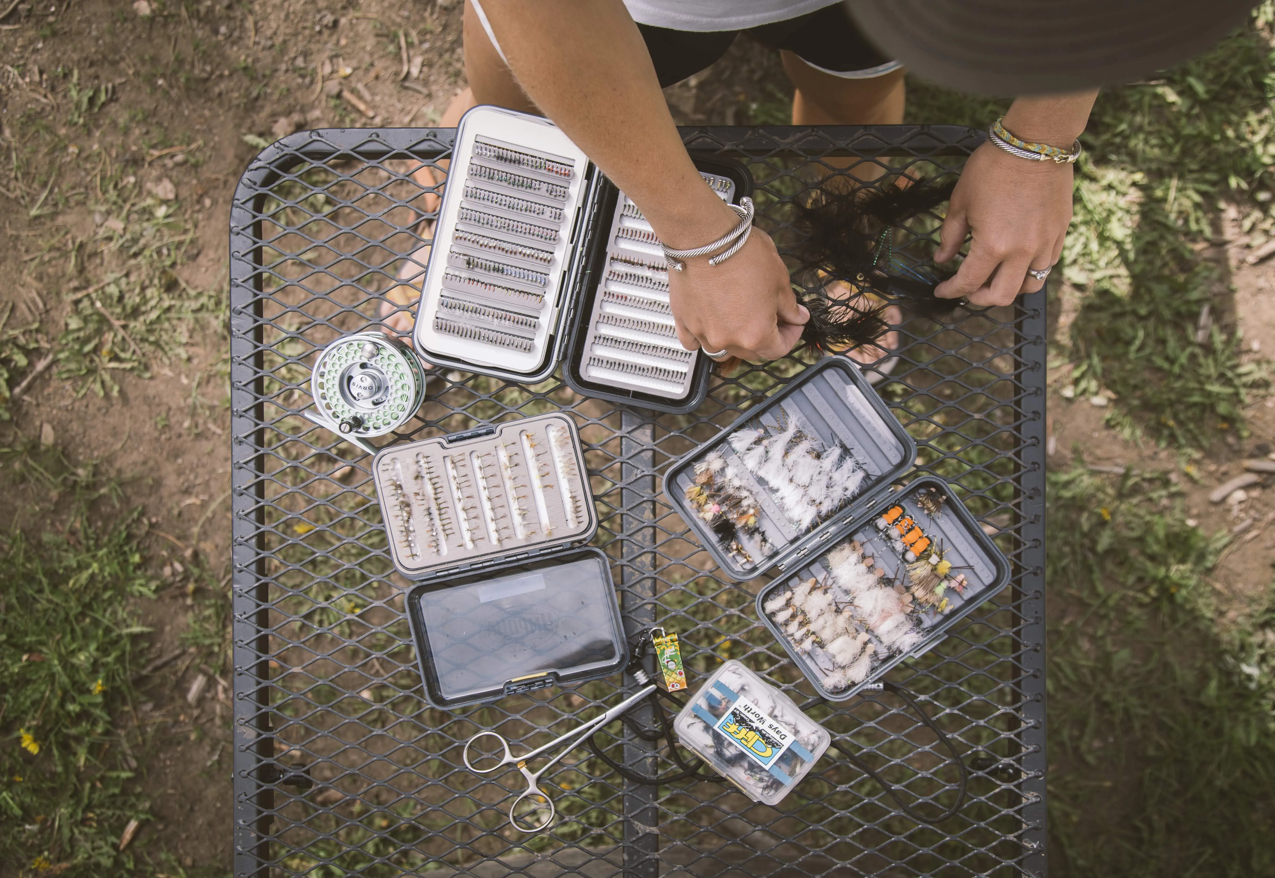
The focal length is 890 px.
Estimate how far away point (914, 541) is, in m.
0.574
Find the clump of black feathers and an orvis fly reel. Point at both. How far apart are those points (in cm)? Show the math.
Clump of black feathers: pixel (863, 263), depth ≈ 59.0 cm
Orvis fly reel: pixel (367, 384), depth ≈ 58.1 cm
Difference across the image ≈ 33.5 cm
Depth difference = 59.0 - 58.1 = 0.9 cm
Total distance = sqrt(difference across the image^2 + depth difference^2) = sqrt(33.5^2 + 0.9^2) = 33.5 cm
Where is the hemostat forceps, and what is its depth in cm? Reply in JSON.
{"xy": [536, 798], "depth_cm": 73.5}
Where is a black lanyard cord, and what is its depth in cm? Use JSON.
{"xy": [815, 701], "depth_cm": 60.8}
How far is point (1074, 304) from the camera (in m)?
0.913
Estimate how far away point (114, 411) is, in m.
0.929
